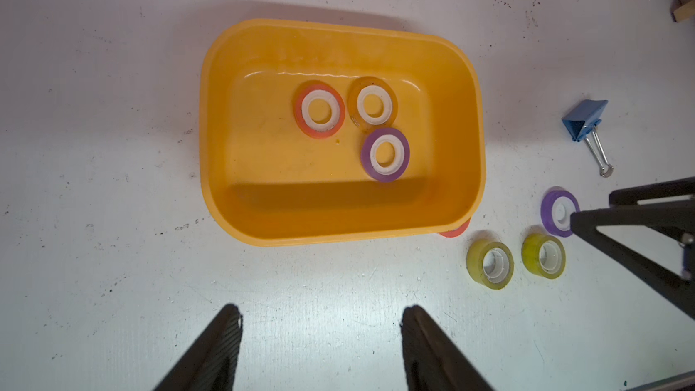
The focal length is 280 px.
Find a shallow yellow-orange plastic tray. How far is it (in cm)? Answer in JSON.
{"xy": [289, 189], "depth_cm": 27.8}
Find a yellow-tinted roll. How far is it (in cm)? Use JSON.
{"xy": [489, 260], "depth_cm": 31.6}
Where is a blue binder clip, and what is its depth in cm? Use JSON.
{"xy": [580, 121], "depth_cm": 35.6}
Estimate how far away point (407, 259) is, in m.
0.303
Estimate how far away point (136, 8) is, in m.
0.256
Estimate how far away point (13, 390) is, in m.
0.218
